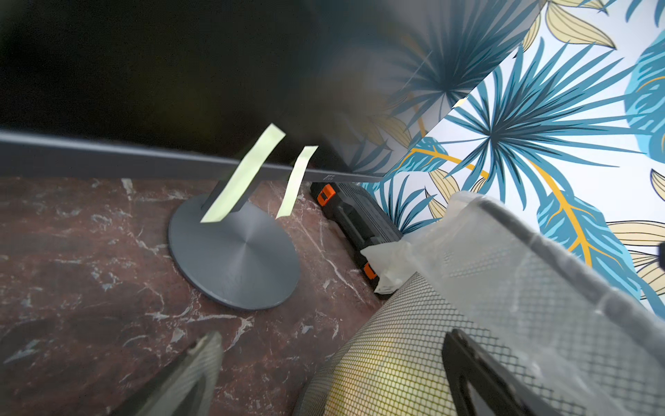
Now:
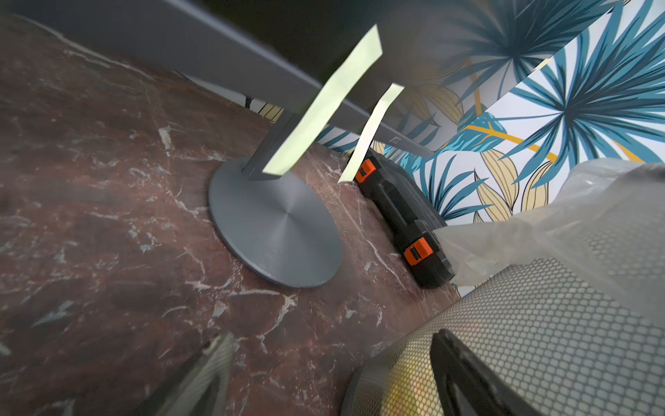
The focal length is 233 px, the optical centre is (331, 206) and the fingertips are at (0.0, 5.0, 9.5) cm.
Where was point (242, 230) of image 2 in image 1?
[201, 262]
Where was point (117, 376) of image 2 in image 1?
[80, 400]
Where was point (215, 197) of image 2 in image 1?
[175, 235]
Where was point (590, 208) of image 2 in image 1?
[443, 230]
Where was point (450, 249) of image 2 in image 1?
[374, 265]
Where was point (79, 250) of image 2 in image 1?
[44, 294]
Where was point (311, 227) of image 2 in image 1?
[269, 253]
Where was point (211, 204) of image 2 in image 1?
[171, 240]
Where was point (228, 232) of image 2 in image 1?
[186, 265]
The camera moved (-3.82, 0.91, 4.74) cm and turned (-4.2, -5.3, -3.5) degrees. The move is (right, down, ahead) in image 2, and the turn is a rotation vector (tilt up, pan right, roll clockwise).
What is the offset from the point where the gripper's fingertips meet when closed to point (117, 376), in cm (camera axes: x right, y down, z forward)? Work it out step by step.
Match in image 1: (80, 400)
Lens distortion: small
With the camera's turn undone = (80, 400) rotated by (4.2, 5.3, 3.5) degrees = (124, 345)
Parallax in y = 345 − 376 = -31 px
Pixels from centre = 345 − 206 = 139 px
Depth = (focal length × move down − pixels from centre × move ahead) ÷ parallax = (233 × 0.91 − 139 × 4.74) ÷ (-31) = (212.03 − 658.86) ÷ (-31) = -446.83 ÷ (-31) = 14.4 cm
Right of the camera ≈ -13.3 cm
Down from the camera ≈ 9.8 cm
From the fingertips = (right, down, depth) − fingertips = (-13.3, 9.8, 14.4) − (0.0, 5.0, 9.5) = (-13.3, 4.8, 4.9) cm
Between the fingers? no
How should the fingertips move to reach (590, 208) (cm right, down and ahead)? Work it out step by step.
Match in image 1: (443, 230)
Lens distortion: small
With the camera's turn undone = (443, 230) rotated by (4.2, 5.3, 3.5) degrees = (469, 221)
Parallax in x = 469 − 590 = -121 px
Pixels from centre = 469 − 331 = 138 px
Depth = (focal length × move right − pixels from centre × move ahead) ÷ parallax = (233 × (-3.82) − 138 × 4.74) ÷ (-121) = (-890.06 − 654.12) ÷ (-121) = -1544.18 ÷ (-121) = 12.8 cm
Right of the camera = (x − centre x) × depth ÷ focal length = (590 − 331) × 12.8 ÷ 233 = 14.2 cm
Down from the camera = (y − centre y) × depth ÷ focal length = (208 − 206) × 12.8 ÷ 233 = 0.1 cm
From the fingertips = (right, down, depth) − fingertips = (14.2, 0.1, 12.8) − (0.0, 5.0, 9.5) = (14.2, -4.9, 3.3) cm
Between the fingers? no
